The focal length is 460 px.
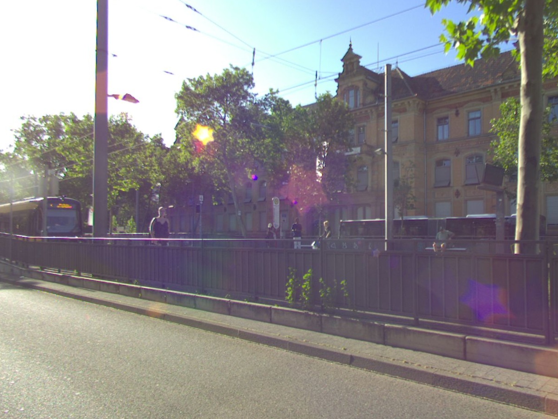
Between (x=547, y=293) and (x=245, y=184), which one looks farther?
(x=245, y=184)

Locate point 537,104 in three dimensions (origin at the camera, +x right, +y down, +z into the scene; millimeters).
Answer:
(2799, -1118, 4723)

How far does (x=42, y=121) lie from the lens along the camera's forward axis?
81088 millimetres

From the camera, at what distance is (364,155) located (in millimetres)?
45624

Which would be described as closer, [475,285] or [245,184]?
[475,285]

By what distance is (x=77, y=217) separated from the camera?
2924cm

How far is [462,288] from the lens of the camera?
4571 mm

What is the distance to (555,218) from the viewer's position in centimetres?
3501

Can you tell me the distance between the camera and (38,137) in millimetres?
78784

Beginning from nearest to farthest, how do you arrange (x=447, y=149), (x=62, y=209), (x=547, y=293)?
(x=547, y=293) → (x=62, y=209) → (x=447, y=149)

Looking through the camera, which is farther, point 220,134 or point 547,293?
point 220,134

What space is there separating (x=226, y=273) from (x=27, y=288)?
8120mm

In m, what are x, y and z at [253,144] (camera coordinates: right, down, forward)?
(-2.02, -5.34, 39.66)

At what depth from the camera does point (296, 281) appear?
636 centimetres

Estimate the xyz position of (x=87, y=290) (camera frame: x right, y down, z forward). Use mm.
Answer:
(-4406, 1835, 11306)

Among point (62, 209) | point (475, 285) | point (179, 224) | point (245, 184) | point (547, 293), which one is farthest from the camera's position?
point (179, 224)

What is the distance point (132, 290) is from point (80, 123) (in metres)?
33.9

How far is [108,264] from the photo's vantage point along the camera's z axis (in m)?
11.0

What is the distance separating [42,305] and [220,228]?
60221mm

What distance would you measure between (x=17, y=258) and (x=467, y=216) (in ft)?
93.2

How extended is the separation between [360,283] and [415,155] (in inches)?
1573

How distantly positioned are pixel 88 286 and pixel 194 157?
3214 cm

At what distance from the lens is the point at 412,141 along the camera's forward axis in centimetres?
4313
